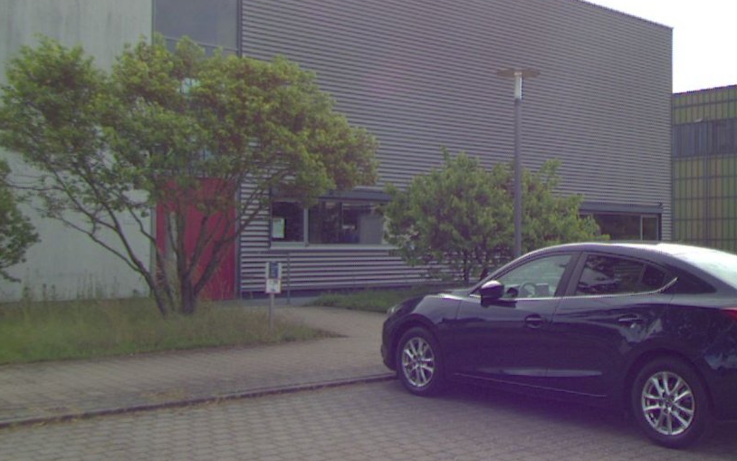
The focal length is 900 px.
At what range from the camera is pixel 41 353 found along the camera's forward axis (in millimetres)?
10162

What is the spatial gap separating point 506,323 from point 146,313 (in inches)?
223

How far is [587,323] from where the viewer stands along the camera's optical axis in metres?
6.88

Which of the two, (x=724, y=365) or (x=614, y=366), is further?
(x=614, y=366)

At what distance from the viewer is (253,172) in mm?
10802

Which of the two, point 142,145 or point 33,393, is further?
point 142,145

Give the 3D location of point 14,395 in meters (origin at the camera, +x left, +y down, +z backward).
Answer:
(3.01, 1.36, -7.99)

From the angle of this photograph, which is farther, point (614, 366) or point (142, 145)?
point (142, 145)

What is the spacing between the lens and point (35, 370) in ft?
30.7

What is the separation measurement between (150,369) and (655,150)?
2380cm

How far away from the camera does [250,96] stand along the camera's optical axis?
37.0ft

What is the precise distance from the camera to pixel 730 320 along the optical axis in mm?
5979

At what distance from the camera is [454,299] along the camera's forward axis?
8.09m

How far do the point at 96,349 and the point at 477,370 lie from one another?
4958 mm

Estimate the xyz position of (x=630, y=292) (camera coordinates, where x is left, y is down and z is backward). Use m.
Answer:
(-2.02, 0.46, -6.76)

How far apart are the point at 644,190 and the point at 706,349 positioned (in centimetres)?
2415

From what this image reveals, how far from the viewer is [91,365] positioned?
972cm

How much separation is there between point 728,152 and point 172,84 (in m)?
44.8

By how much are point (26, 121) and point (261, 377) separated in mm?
5460

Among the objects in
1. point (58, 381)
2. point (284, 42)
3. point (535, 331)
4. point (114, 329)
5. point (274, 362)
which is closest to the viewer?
point (535, 331)

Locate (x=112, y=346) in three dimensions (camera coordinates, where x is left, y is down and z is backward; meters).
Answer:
(3.03, 1.33, -11.03)

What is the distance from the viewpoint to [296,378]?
29.0ft

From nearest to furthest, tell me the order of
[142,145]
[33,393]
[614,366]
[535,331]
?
[614,366] → [535,331] → [33,393] → [142,145]
